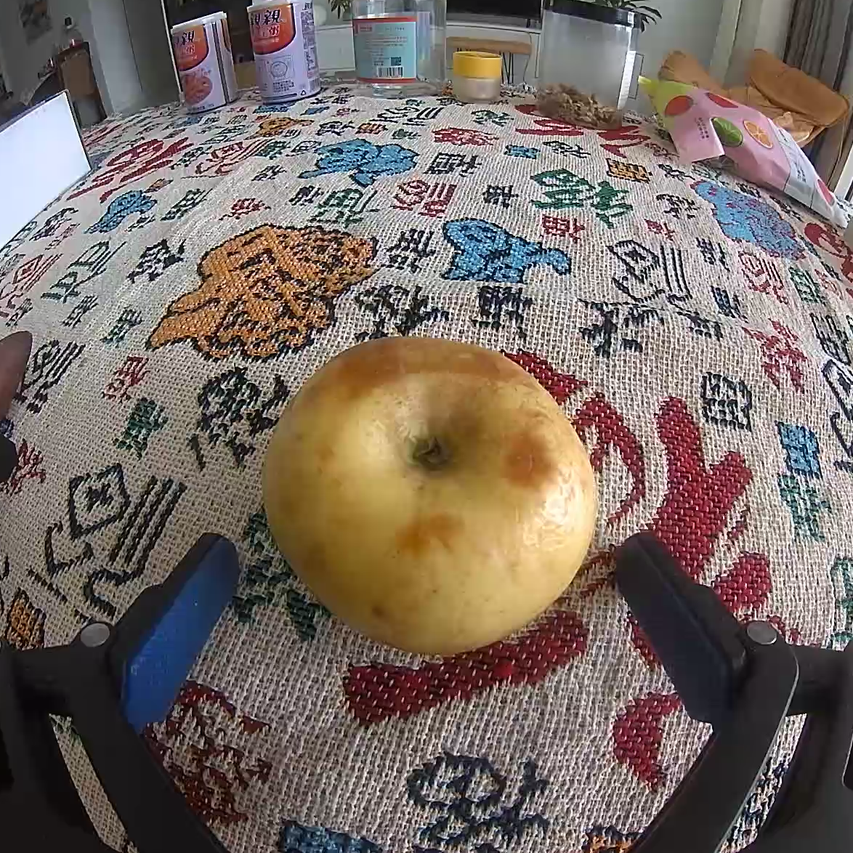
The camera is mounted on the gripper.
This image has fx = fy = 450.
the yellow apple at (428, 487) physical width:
5.9 cm.
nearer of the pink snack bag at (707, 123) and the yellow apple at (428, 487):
The yellow apple.
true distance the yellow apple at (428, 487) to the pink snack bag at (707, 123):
36.1 cm.
